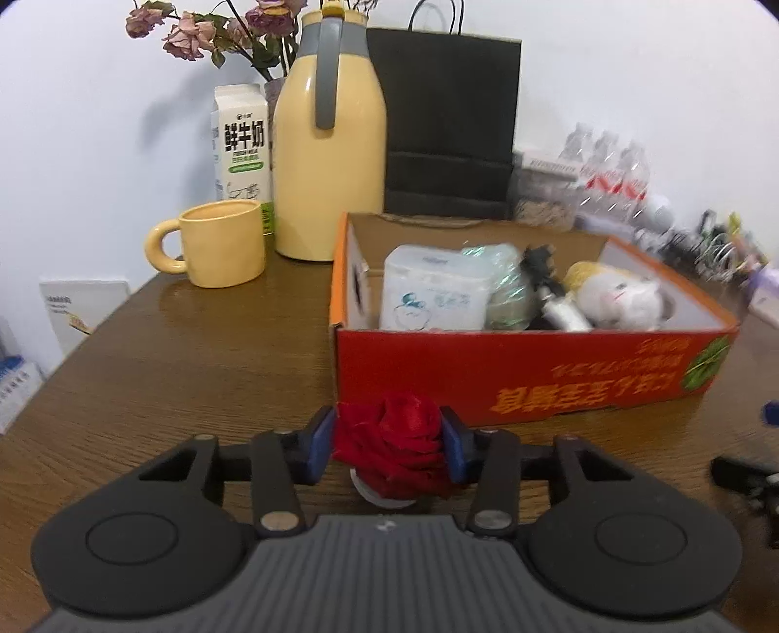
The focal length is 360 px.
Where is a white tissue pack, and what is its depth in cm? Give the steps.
Position in the image: (434, 297)
Edge pixels: (382, 286), (491, 295)
Apparent span = √((491 - 382)² + (295 - 286)²) = 109 px
Physical span ≈ 6.3 cm
Distance from the camera = focal length · physical span / apparent span = 360 · 6.3 / 109 = 20.8 cm
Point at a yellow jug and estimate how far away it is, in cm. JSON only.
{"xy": [329, 146], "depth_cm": 35.2}
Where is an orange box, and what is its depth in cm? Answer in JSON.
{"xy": [511, 384], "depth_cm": 18.8}
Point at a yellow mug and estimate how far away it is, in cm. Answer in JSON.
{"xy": [219, 248], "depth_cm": 33.5}
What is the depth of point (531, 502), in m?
0.16
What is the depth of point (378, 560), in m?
0.05
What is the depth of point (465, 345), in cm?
16.9
